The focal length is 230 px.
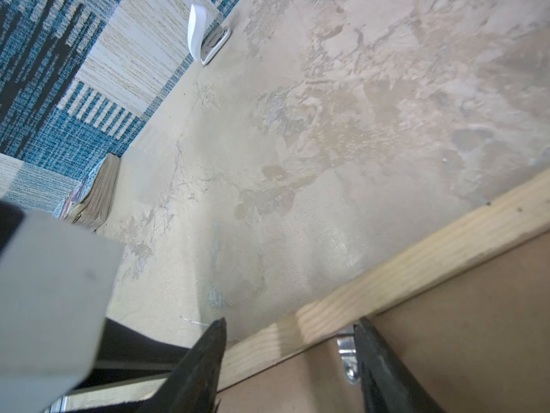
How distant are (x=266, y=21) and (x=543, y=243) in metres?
0.308

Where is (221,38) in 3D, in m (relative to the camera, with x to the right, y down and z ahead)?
(-0.074, -0.218, 0.327)

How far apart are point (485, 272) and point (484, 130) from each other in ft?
0.199

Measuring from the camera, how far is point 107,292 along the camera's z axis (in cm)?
5.4

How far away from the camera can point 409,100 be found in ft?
0.421

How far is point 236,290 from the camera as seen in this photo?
0.167m

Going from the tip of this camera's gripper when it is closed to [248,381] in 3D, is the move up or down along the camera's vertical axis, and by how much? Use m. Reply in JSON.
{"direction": "down", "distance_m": 0.046}

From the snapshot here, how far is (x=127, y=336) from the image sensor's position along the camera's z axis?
11.7cm

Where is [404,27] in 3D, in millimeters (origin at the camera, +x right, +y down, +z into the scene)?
(85, -110, 146)

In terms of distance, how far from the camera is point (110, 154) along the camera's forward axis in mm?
449

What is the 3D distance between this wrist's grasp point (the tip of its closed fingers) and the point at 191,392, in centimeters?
3.9

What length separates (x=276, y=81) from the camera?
0.717 ft

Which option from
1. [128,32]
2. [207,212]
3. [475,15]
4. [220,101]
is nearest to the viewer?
[475,15]

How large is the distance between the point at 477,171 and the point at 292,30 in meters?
0.213

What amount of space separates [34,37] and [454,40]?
558 mm

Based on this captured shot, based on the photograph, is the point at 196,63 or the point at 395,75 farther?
the point at 196,63

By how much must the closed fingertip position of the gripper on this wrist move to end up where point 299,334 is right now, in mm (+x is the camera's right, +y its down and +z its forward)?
(7, 9, 20)

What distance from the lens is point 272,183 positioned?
0.586ft

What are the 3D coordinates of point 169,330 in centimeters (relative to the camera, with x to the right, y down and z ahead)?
(-8.6, 9.6, 20.0)

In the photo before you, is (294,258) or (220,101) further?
(220,101)

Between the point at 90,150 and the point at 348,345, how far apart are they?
622mm

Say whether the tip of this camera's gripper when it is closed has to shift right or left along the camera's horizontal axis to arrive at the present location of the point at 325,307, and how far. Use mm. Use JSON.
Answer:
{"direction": "right", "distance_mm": 19}

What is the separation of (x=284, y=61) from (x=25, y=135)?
53.9 centimetres

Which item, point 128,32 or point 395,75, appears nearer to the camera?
point 395,75

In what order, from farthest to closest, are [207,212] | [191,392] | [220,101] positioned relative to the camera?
[220,101] > [207,212] > [191,392]

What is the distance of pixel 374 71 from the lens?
0.150m

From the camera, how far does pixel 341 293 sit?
0.349 ft
